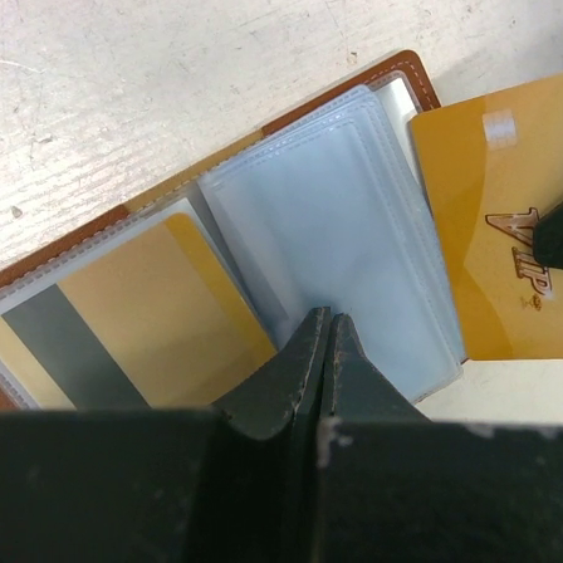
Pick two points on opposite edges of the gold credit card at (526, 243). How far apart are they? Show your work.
Actual size: about 8.3 cm
Endpoints: (505, 89), (543, 357)
Apparent size = sqrt((543 - 505)^2 + (357 - 89)^2) = 271 px
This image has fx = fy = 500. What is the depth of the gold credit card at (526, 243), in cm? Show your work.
Depth = focal length * actual size / apparent size = 500 * 8.3 / 271 = 15.3 cm
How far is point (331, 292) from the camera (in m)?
0.149
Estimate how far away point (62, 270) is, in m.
0.115
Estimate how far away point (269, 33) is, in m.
0.146
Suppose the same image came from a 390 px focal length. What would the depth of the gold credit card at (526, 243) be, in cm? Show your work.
Depth = focal length * actual size / apparent size = 390 * 8.3 / 271 = 11.9 cm
